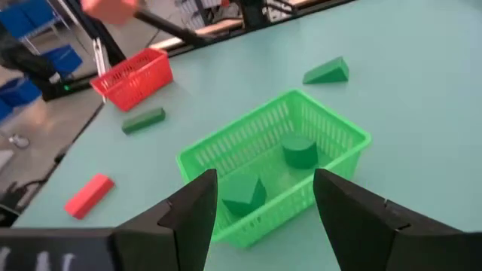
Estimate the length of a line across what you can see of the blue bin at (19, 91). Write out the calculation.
Real span ≈ 31.0 cm
Opposite edges: (12, 79), (25, 103)
Span in pixels = √((25 − 12)² + (103 − 79)²) = 27 px
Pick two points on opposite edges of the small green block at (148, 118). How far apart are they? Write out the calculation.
Real span ≈ 7.9 cm
Opposite edges: (122, 129), (164, 112)
Span in pixels = √((164 − 122)² + (129 − 112)²) = 45 px
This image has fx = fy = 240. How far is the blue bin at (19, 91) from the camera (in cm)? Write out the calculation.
Depth = focal length × real span / span in pixels = 240 × 31.0 / 27 = 275.6 cm
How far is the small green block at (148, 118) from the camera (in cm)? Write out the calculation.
Depth = focal length × real span / span in pixels = 240 × 7.9 / 45 = 42.1 cm
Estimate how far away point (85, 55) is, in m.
3.064
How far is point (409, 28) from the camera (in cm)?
37.3
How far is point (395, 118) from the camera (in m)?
0.267
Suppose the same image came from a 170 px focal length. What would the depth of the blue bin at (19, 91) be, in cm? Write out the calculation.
Depth = focal length × real span / span in pixels = 170 × 31.0 / 27 = 195.2 cm
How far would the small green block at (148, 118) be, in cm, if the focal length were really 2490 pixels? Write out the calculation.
Depth = focal length × real span / span in pixels = 2490 × 7.9 / 45 = 437.1 cm
